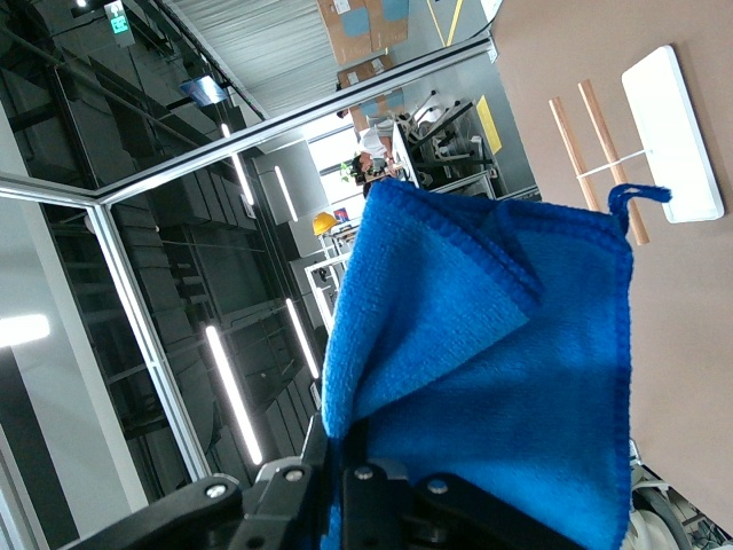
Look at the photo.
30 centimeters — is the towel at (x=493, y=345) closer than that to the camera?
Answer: yes
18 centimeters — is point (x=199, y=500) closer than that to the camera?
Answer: yes
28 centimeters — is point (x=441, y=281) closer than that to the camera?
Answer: yes
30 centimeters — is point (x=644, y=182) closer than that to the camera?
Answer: no
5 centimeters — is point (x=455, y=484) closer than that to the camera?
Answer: no
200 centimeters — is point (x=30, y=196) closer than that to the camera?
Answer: yes
